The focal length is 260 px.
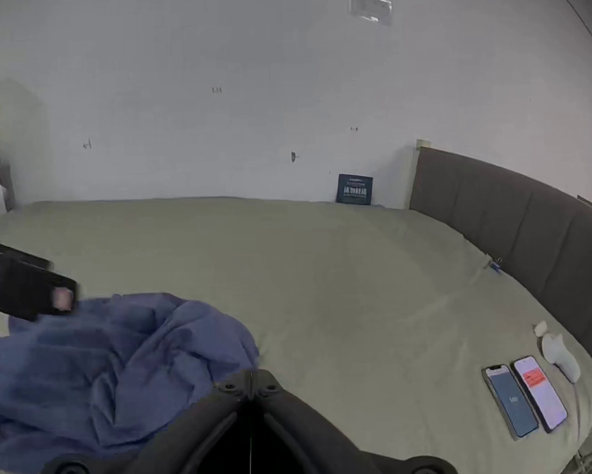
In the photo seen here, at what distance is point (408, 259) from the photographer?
644mm

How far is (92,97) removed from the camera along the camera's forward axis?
81.1 cm

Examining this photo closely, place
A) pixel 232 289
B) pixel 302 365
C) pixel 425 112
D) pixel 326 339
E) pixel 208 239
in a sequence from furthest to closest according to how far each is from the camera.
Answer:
1. pixel 425 112
2. pixel 208 239
3. pixel 232 289
4. pixel 326 339
5. pixel 302 365

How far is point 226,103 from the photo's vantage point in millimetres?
972

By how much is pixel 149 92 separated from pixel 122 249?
2.538ft

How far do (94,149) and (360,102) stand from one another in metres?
1.25

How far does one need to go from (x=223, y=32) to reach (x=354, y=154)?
2.609ft

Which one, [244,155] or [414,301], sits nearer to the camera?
[414,301]

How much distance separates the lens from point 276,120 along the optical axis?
1040mm

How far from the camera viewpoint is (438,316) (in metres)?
0.44

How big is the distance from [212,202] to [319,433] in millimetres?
1004

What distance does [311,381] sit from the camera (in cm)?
30.2

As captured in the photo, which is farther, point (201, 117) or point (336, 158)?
point (336, 158)

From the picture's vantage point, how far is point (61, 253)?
1.553ft

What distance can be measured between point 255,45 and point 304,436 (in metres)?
1.21

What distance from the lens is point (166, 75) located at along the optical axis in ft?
2.84

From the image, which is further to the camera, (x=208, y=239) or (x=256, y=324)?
(x=208, y=239)

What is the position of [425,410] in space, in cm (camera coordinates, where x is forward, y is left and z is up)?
(26.8, -18.4, -22.2)

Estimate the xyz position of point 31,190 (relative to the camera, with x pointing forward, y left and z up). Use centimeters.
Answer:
(87.6, 142.0, 30.2)

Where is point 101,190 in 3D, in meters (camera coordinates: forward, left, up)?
(0.987, 0.925, 0.249)

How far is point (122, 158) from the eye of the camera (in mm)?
960

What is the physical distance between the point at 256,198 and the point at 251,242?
1.787 ft

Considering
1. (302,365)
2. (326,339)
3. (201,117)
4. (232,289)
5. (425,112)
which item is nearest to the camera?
(302,365)
